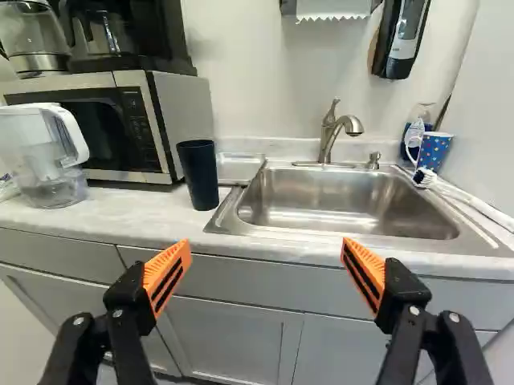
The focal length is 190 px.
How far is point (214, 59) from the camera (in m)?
0.76
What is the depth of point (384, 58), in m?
0.62
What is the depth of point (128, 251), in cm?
42.9
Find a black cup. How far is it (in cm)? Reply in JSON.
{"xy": [197, 154], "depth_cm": 42.8}
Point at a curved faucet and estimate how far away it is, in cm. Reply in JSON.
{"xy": [331, 126], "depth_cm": 70.6}
